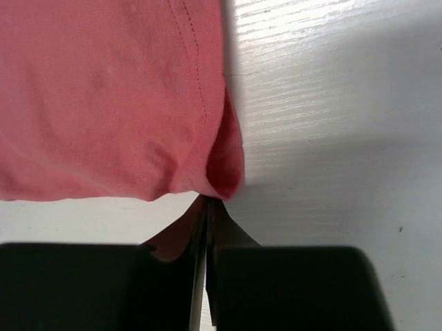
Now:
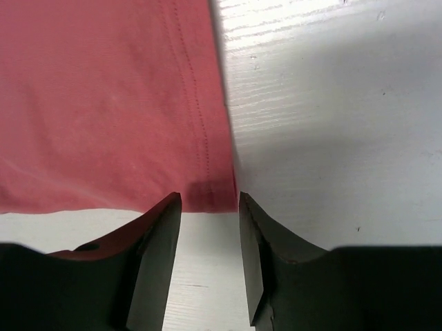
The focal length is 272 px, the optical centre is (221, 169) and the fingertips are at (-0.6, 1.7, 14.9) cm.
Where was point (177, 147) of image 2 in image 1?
[178, 124]
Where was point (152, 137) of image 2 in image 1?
[152, 114]
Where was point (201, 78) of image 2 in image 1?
[203, 42]
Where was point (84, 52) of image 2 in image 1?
[77, 17]
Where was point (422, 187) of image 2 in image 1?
out of view
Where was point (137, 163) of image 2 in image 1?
[137, 144]
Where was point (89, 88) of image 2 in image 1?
[84, 60]
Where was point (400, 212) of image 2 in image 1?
out of view
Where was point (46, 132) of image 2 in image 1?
[45, 112]
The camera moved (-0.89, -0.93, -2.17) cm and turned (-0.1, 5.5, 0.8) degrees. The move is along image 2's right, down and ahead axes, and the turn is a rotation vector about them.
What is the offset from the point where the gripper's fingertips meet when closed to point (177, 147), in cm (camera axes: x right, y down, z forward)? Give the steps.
Same point in image 1: (178, 124)
Lens distortion: small
Without the rotation = (178, 124) rotated by (0.1, -5.5, -0.8) degrees = (150, 123)
Disparity in x = 150 - 177 = -27 px
Pixels from centre = 150 - 221 = -71 px
Depth = (focal length * move right - pixels from centre * move ahead) / disparity = (272 * (-0.89) - (-71) * (-2.17)) / (-27) = (-242.08 - 154.07) / (-27) = -396.15 / (-27) = 14.7 cm
Right of the camera = (x - centre x) * depth / focal length = (177 - 221) * 14.7 / 272 = -2.4 cm
Down from the camera = (y - centre y) * depth / focal length = (147 - 169) * 14.7 / 272 = -1.2 cm
From the fingertips = (right, down, depth) - fingertips = (-2.4, -1.2, 14.7) - (-0.6, 1.7, 14.9) = (-1.8, -2.9, -0.2) cm
Would the fingertips close on that exact spot? no
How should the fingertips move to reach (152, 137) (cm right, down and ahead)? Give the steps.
Same point in image 1: (152, 114)
Lens distortion: small
Without the rotation = (152, 114) rotated by (0.1, -5.5, -0.8) degrees = (123, 113)
Disparity in x = 123 - 152 = -29 px
Pixels from centre = 123 - 221 = -98 px
Depth = (focal length * move right - pixels from centre * move ahead) / disparity = (272 * (-0.89) - (-98) * (-2.17)) / (-29) = (-242.08 - 212.66) / (-29) = -454.74 / (-29) = 15.7 cm
Right of the camera = (x - centre x) * depth / focal length = (152 - 221) * 15.7 / 272 = -4.0 cm
Down from the camera = (y - centre y) * depth / focal length = (137 - 169) * 15.7 / 272 = -1.8 cm
From the fingertips = (right, down, depth) - fingertips = (-4.0, -1.8, 15.7) - (-0.6, 1.7, 14.9) = (-3.4, -3.5, 0.8) cm
Would the fingertips close on that exact spot? no
